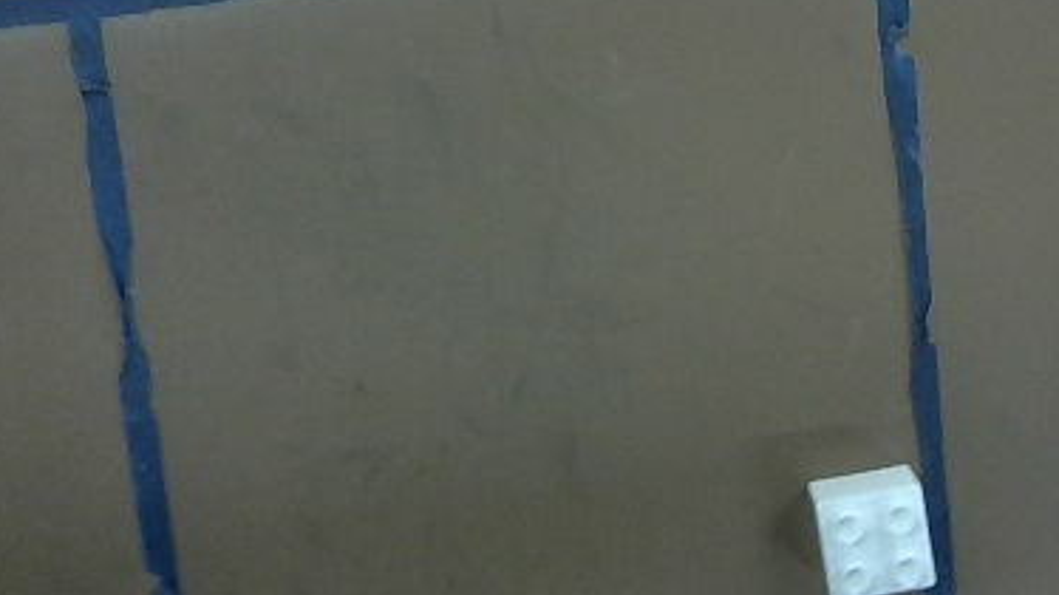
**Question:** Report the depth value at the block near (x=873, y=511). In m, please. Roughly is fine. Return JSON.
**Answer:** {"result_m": 0.39}

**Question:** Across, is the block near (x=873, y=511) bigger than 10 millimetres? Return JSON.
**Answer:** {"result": true}

